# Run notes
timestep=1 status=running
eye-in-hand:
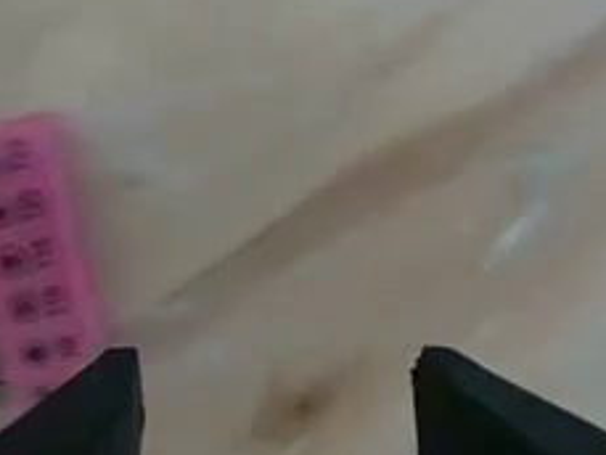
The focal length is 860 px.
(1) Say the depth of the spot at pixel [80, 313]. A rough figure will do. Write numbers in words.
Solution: Thirteen centimetres.
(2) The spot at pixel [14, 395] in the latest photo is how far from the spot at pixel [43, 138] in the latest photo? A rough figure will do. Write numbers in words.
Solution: Four centimetres.
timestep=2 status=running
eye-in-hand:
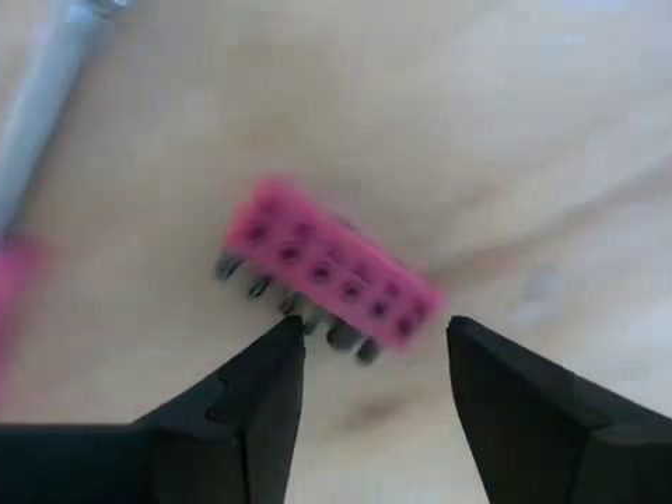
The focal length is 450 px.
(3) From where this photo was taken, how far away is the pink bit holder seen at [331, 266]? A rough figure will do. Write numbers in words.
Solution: Ten centimetres.
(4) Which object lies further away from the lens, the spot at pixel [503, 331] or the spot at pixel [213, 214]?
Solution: The spot at pixel [503, 331].
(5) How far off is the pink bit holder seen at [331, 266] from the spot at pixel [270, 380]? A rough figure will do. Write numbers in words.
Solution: Three centimetres.
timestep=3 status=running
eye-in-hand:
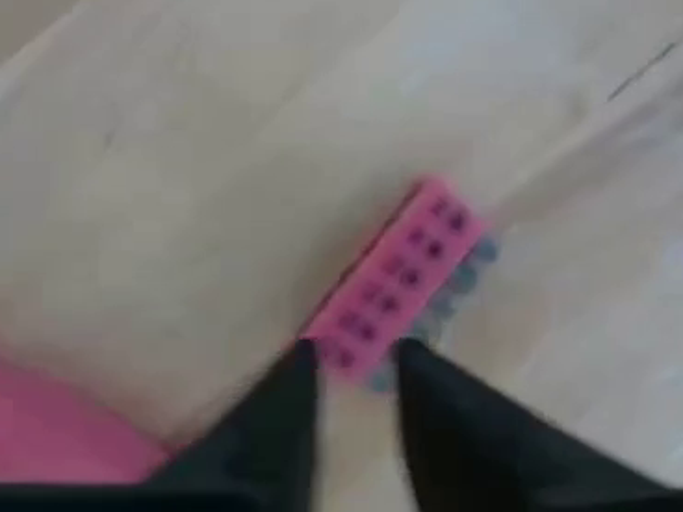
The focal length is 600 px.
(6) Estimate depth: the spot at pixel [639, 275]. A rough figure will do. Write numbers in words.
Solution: Sixteen centimetres.
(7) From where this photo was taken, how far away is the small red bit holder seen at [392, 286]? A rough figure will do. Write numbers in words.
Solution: Fourteen centimetres.
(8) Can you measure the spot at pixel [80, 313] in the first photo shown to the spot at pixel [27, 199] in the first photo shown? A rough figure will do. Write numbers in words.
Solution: Two centimetres.
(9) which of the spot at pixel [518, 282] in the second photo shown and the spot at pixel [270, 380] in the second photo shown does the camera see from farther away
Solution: The spot at pixel [518, 282] in the second photo shown.
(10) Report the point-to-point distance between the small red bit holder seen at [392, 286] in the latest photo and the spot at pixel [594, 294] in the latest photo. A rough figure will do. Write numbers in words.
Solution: Six centimetres.
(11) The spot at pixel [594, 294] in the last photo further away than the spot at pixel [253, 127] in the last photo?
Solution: Yes.
